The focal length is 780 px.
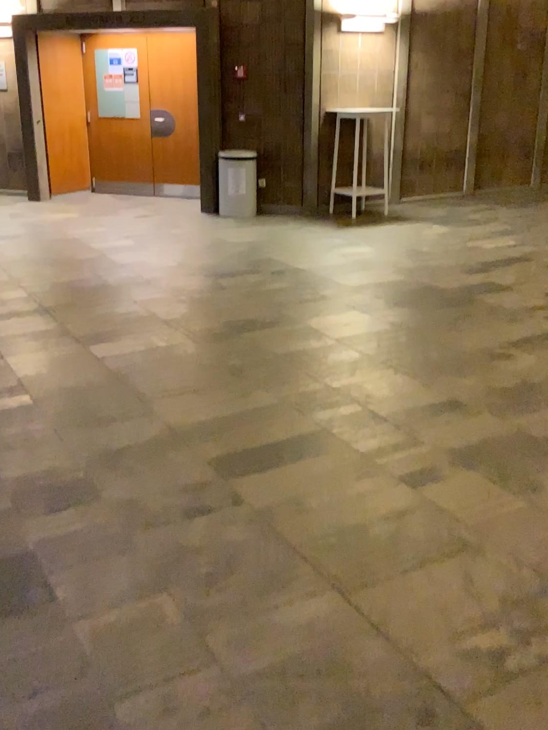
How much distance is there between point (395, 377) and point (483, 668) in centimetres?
208

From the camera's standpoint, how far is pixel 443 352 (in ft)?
14.5

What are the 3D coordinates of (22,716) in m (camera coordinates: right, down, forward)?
(-0.61, 0.86, 1.96)

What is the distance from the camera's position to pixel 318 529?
9.00ft

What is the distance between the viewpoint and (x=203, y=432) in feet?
11.3

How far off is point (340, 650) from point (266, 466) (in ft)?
3.52

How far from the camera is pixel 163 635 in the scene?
223 cm

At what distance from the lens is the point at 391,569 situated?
2.53 m

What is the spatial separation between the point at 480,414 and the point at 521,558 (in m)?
1.14

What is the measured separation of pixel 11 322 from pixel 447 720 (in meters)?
3.75

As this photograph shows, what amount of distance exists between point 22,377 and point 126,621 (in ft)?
6.77

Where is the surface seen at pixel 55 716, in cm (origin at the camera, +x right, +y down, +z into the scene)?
(-53, 86, 196)

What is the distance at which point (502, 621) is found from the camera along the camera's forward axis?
90.6 inches

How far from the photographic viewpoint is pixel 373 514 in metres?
2.84

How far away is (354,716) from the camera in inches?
77.4

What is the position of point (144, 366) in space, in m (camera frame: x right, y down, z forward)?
(-0.69, 0.01, 4.19)

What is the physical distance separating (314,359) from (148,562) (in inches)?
78.4

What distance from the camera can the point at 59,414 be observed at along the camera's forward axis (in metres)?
3.62
